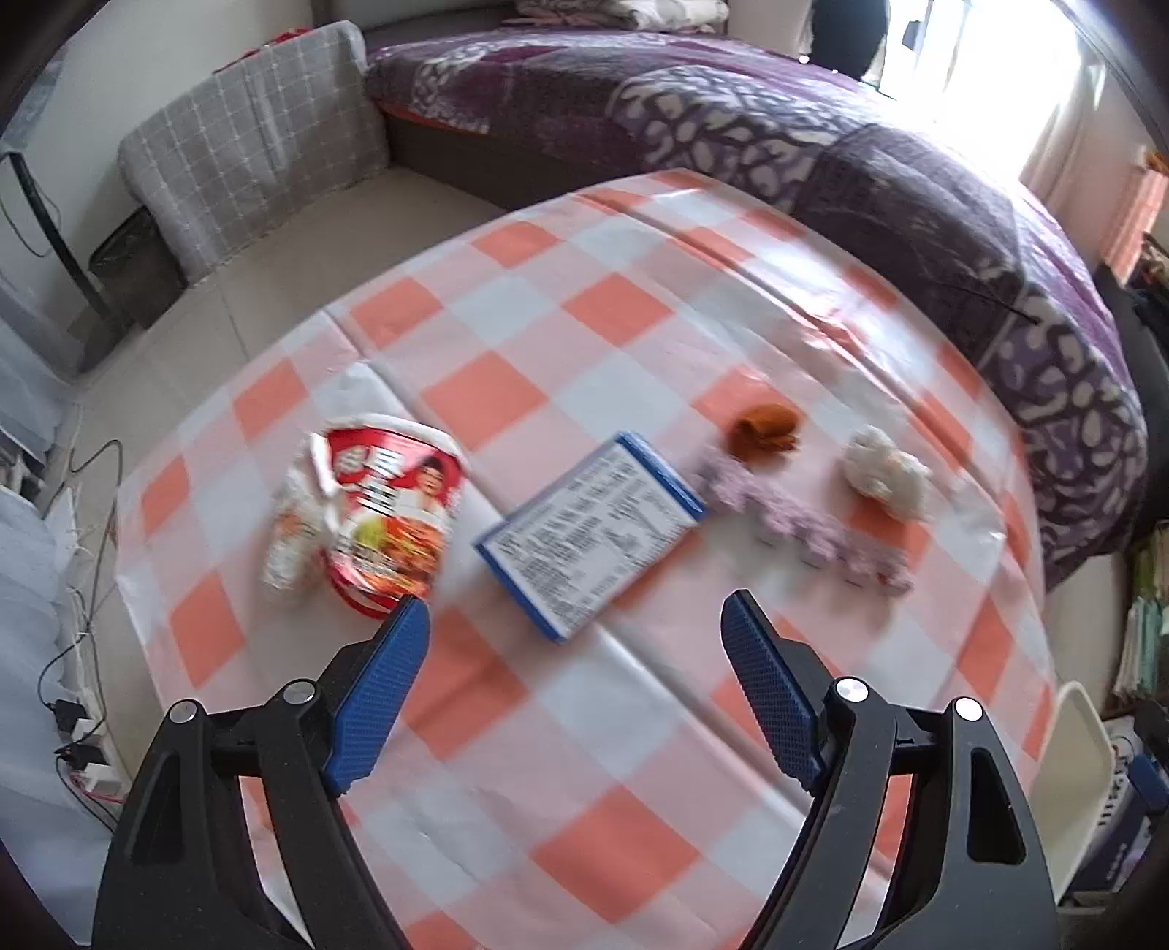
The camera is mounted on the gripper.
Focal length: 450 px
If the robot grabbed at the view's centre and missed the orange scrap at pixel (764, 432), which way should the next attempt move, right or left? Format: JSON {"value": "right"}
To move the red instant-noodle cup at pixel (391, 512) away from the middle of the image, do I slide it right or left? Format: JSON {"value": "left"}
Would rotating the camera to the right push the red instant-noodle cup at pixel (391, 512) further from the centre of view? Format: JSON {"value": "yes"}
